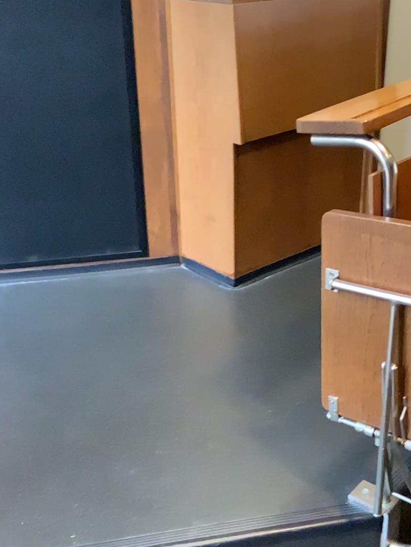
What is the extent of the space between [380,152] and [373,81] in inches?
52.7

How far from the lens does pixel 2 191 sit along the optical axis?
7.96 feet

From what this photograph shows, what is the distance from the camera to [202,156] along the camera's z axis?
2381 mm

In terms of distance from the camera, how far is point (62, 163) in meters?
2.42

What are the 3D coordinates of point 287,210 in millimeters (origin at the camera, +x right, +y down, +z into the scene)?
(273, -212, 2528)

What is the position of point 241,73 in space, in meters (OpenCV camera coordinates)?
(0.10, -0.57, 2.18)

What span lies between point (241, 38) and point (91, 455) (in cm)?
120

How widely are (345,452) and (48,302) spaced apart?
1114 millimetres

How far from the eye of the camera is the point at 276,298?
2.36 m

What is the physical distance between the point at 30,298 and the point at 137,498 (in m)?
1.02

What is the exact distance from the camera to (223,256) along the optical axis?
2.44 metres

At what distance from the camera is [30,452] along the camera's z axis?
172cm

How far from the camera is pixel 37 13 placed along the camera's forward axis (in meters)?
2.22

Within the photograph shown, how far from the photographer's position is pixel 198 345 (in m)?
2.13

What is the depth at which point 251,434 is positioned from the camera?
68.9 inches

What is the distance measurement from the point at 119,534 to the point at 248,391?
551 mm

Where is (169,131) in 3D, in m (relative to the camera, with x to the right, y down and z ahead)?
(-0.11, -0.45, 2.40)
